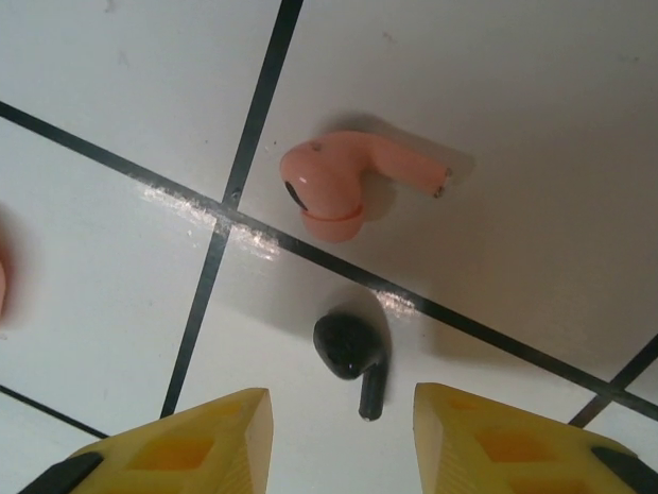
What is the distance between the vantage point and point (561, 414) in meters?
0.103

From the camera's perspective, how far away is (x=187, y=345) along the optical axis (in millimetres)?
119

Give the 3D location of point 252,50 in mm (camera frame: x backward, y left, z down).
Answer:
(-83, 15, -39)

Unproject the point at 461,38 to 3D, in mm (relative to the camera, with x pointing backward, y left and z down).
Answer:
(-75, -24, -37)

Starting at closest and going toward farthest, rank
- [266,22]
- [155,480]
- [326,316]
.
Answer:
1. [155,480]
2. [266,22]
3. [326,316]

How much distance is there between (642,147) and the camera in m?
0.076

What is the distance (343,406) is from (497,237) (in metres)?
0.063

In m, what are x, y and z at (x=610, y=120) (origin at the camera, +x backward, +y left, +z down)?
(-0.075, -0.051, -0.023)

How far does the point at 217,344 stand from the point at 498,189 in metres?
0.082

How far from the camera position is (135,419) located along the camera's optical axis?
13.7cm

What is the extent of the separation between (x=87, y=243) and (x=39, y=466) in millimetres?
108

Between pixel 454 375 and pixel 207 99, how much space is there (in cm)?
8.7

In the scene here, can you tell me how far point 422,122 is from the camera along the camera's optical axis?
82mm

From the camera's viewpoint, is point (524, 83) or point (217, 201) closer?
point (524, 83)

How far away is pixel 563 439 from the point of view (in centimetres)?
6.4

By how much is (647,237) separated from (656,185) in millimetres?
11

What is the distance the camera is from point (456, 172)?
8.4cm

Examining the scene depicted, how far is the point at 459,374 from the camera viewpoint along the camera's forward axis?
0.340 ft

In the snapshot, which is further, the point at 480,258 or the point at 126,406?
the point at 126,406

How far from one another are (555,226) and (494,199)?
0.045ft

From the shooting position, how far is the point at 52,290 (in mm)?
121

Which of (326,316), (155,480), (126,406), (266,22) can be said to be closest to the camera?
(155,480)

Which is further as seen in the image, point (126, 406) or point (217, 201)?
point (126, 406)
